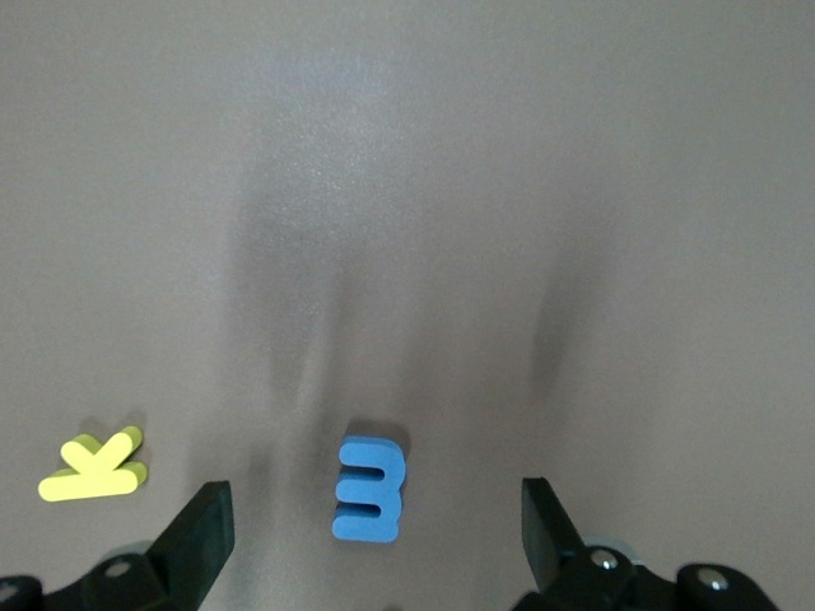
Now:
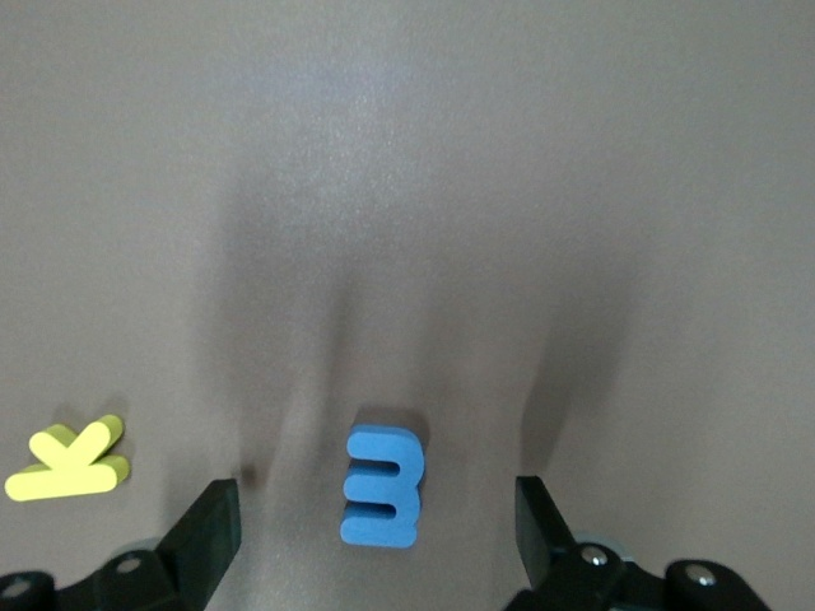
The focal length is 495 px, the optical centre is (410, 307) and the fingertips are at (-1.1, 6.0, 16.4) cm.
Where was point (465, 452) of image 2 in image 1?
[441, 459]
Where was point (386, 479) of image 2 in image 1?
[373, 483]
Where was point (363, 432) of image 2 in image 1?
[353, 442]
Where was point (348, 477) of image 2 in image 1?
[339, 482]
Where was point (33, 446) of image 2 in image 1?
[64, 453]
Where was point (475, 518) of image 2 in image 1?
[451, 517]
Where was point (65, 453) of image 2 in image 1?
[92, 460]
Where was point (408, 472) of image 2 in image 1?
[391, 477]
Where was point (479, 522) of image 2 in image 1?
[454, 520]
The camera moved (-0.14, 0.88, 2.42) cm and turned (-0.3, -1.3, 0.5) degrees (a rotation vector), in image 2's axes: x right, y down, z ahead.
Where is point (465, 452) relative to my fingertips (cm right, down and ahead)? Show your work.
Same point in image 1: (441, 459)
Lens distortion: small
Without the rotation = (441, 459) rotated by (0.3, 1.3, -0.5) degrees = (454, 456)
Shift in x = 454 - 465 = -11 px
Pixels from centre = 454 - 410 = 44 px
Depth = (focal length * move right - pixels from centre * move ahead) / shift = (495 * (-0.14) - 44 * 2.42) / (-11) = (-69.3 - 106.48) / (-11) = -175.78 / (-11) = 16.0 cm
Right of the camera = (x - centre x) * depth / focal length = (465 - 410) * 16.0 / 495 = 1.8 cm
Down from the camera = (y - centre y) * depth / focal length = (452 - 307) * 16.0 / 495 = 4.7 cm
From the fingertips = (right, down, depth) - fingertips = (1.8, 4.7, 16.0) - (-1.1, 6.0, 16.4) = (2.9, -1.3, -0.4) cm
Between the fingers? maybe
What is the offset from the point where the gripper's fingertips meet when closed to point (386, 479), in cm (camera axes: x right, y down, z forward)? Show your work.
Same point in image 1: (373, 483)
Lens distortion: small
Without the rotation = (373, 483) rotated by (0.3, 1.3, -0.5) degrees = (386, 480)
Shift in y = 480 - 479 = 1 px, too small to triangulate
Depth ≈ 15.0 cm
Right of the camera = (x - centre x) * depth / focal length = (386 - 410) * 15.0 / 495 = -0.7 cm
Down from the camera = (y - centre y) * depth / focal length = (479 - 307) * 15.0 / 495 = 5.2 cm
From the fingertips = (right, down, depth) - fingertips = (-0.7, 5.2, 15.0) - (-1.1, 6.0, 16.4) = (0.4, -0.8, -1.4) cm
Between the fingers? yes
